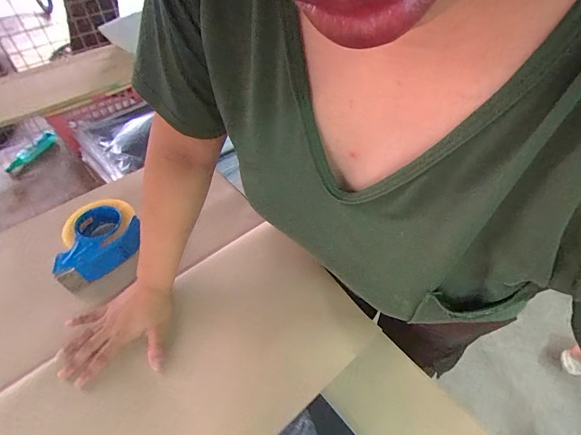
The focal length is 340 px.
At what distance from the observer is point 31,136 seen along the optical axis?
1.40m

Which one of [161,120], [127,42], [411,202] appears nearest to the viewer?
[411,202]

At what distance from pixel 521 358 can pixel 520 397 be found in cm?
13.2

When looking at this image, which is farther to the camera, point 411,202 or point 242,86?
point 242,86

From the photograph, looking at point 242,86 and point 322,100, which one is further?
point 242,86

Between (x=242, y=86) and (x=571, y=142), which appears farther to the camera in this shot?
(x=242, y=86)

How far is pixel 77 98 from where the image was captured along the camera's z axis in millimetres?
1253

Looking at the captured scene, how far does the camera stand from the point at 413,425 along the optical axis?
1.587 ft

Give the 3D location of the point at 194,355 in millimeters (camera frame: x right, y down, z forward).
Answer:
(-141, 203, 497)

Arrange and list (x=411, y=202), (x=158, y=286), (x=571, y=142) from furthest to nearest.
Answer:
(x=158, y=286) > (x=411, y=202) > (x=571, y=142)

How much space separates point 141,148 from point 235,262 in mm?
704

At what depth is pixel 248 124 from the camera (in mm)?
278

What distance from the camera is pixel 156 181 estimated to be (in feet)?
1.40

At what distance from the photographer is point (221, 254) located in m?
0.59

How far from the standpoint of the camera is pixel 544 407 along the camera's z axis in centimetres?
112.0

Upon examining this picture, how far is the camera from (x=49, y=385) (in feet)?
1.53

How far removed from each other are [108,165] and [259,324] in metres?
0.83

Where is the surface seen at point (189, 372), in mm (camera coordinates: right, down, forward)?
(-146, 224, 489)

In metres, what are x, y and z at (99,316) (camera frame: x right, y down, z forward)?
(-0.291, 0.152, 0.517)

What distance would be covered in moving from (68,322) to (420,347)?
57.3 centimetres

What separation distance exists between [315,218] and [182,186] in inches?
8.41

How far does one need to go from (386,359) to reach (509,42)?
479mm

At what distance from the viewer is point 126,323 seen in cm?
49.8
